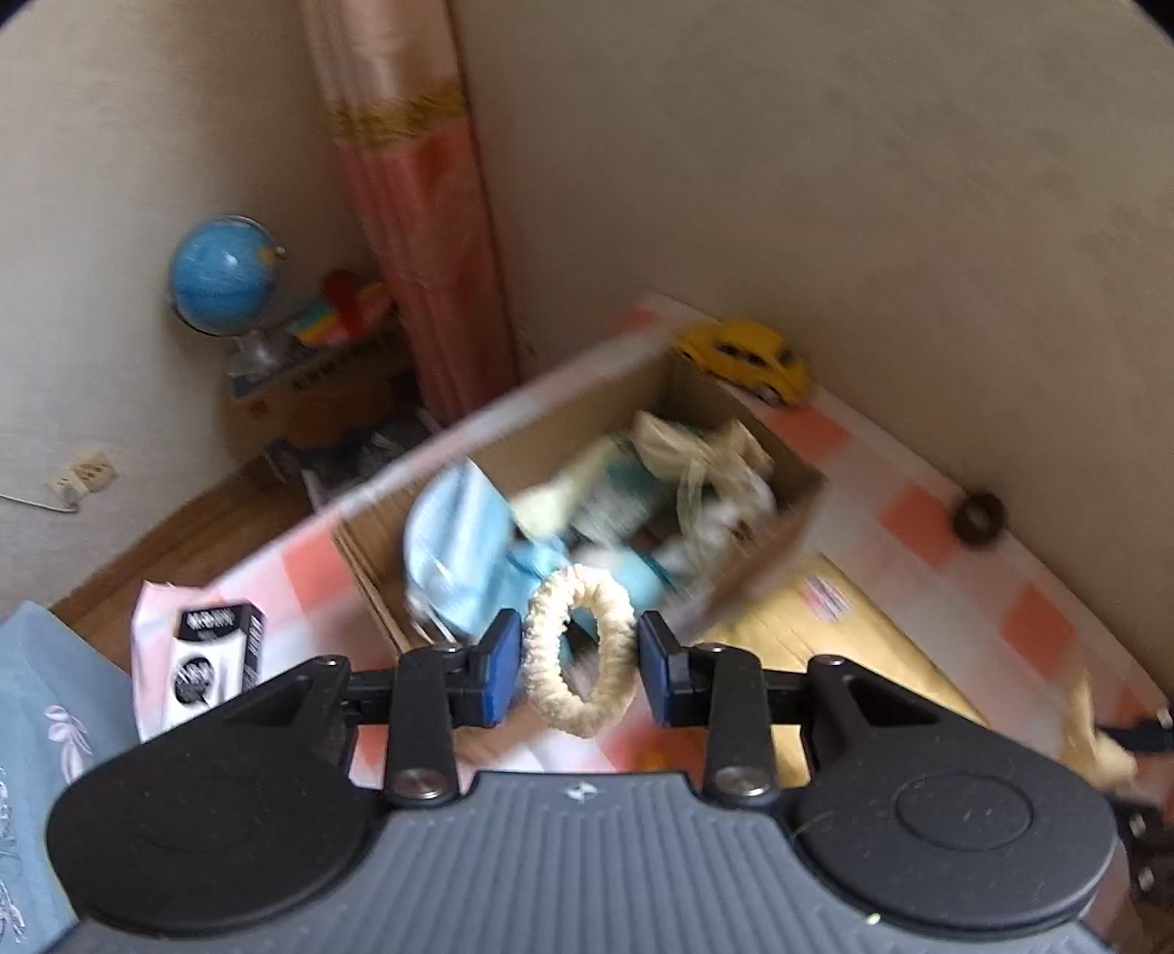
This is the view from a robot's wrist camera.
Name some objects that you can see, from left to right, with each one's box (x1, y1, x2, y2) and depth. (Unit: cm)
1. blue globe: [169, 216, 283, 336], 67.7 cm
2. cardboard box: [229, 321, 415, 478], 88.4 cm
3. pink curtain: [302, 0, 518, 424], 47.6 cm
4. cardboard box: [335, 352, 823, 651], 34.9 cm
5. light blue cloth: [404, 460, 514, 639], 27.4 cm
6. beige ribbon bow: [632, 411, 774, 569], 26.8 cm
7. yellow toy car: [675, 319, 810, 407], 39.2 cm

